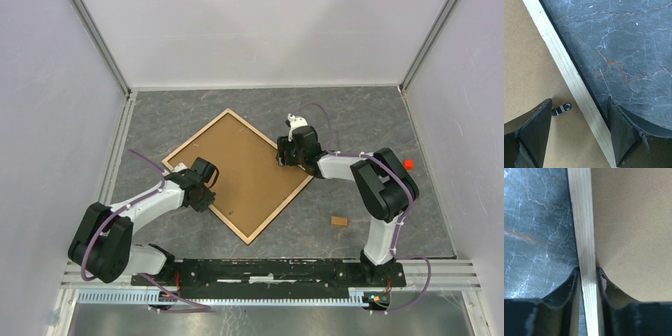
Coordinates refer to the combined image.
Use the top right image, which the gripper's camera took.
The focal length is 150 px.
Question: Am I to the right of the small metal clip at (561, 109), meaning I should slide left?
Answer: yes

